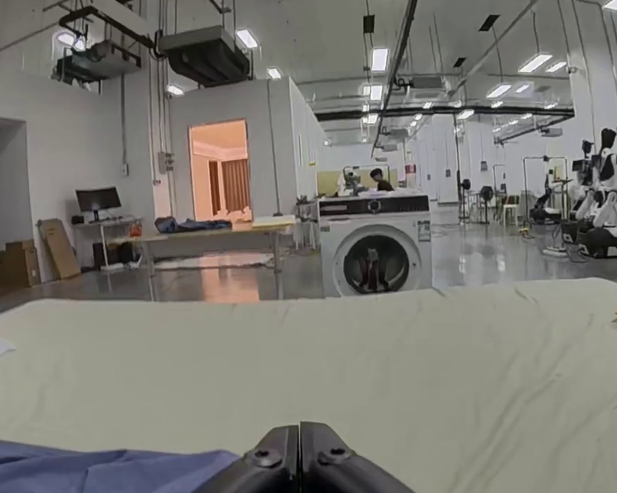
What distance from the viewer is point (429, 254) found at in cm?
205.9

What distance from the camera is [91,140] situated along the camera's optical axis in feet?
19.772

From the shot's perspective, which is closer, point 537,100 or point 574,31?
point 574,31

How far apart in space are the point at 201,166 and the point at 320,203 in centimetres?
611.0

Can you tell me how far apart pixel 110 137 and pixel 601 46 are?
29.915ft

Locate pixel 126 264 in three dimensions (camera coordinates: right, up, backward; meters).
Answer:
(-2.947, -0.284, -6.004)

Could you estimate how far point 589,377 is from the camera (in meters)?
0.507

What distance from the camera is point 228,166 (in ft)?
25.371

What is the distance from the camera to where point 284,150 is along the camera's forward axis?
278.11 inches

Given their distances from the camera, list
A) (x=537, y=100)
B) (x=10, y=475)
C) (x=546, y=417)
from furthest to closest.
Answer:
1. (x=537, y=100)
2. (x=546, y=417)
3. (x=10, y=475)

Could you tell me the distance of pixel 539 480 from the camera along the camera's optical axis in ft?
1.072

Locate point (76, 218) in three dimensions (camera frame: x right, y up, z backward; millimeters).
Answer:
(-3656, 458, -5574)

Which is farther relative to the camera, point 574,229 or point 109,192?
point 109,192

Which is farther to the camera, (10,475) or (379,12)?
(379,12)

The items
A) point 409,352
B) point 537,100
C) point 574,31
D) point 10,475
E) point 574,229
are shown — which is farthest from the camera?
point 537,100

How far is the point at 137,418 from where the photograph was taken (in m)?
0.514

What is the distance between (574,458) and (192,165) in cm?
757.5

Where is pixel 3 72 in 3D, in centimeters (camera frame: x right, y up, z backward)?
(-420.3, 243.8, -409.5)

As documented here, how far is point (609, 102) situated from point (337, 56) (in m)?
6.269

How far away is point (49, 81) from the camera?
500.7 cm

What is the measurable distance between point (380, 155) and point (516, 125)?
3091mm

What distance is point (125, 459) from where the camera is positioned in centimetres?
40.3

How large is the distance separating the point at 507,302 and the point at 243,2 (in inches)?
342.20
